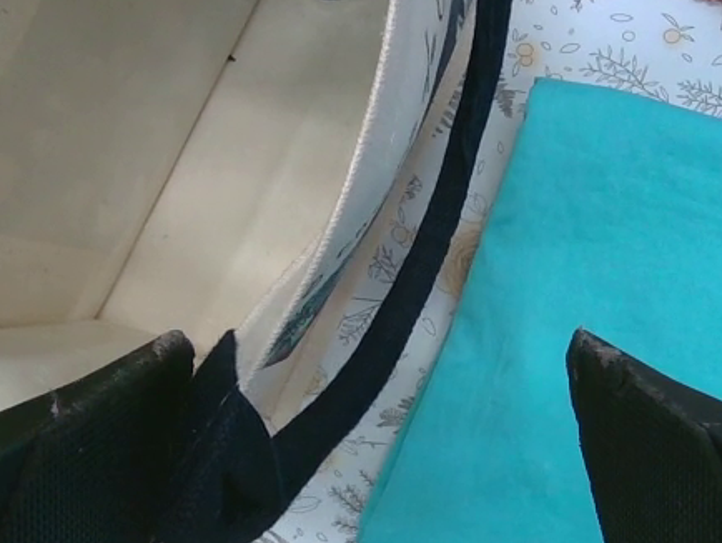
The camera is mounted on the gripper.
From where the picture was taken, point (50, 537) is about 8.8 cm away.
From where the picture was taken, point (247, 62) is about 39.7 cm away.
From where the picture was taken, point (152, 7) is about 31.6 cm away.
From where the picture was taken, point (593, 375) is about 12.7 cm away.
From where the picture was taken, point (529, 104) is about 32.2 cm away.
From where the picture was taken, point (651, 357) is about 31.1 cm away.
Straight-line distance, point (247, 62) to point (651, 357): 28.2 cm.
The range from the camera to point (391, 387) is 36.8 cm.
